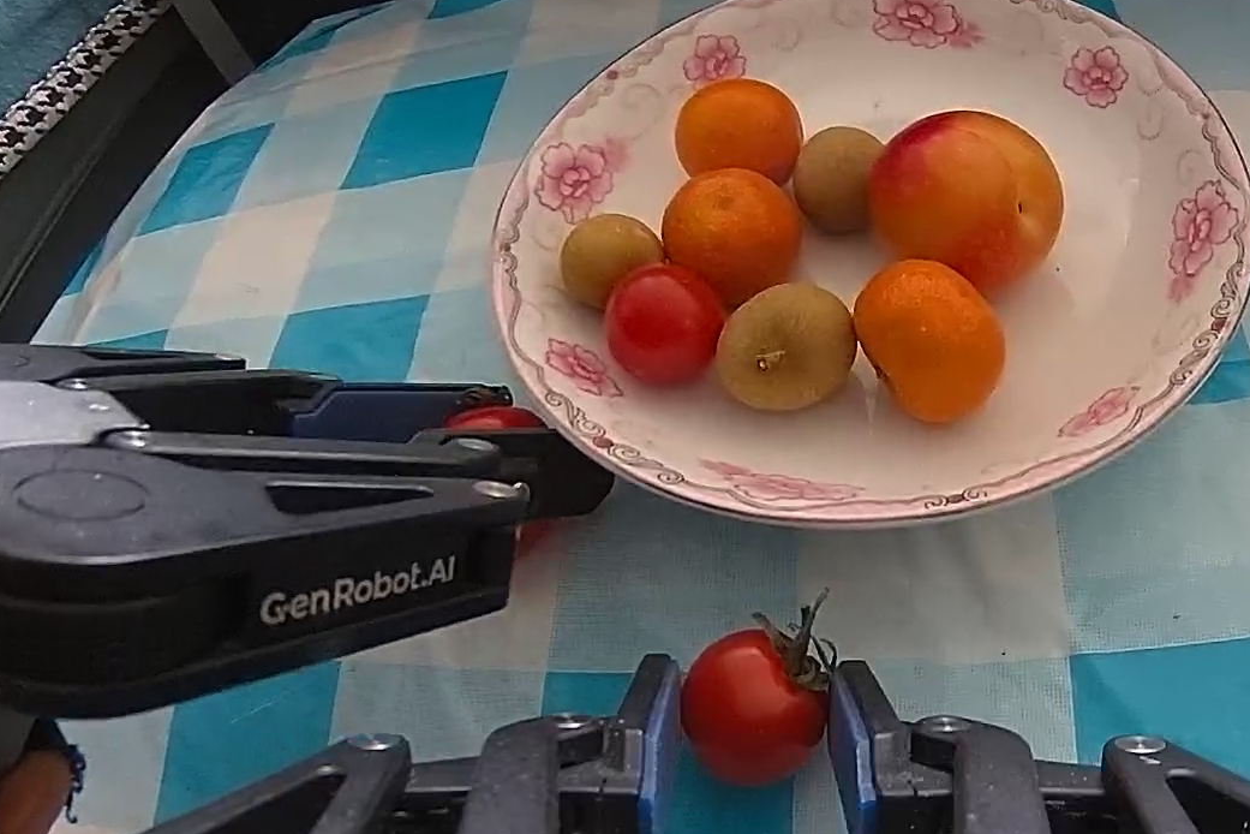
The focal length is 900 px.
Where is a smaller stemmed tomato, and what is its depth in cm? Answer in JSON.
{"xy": [751, 706], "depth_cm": 13.1}
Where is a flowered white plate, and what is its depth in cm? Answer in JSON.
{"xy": [1202, 237], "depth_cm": 17.8}
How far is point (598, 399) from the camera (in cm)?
19.1
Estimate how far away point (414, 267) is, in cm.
26.1
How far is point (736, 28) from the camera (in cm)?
24.4
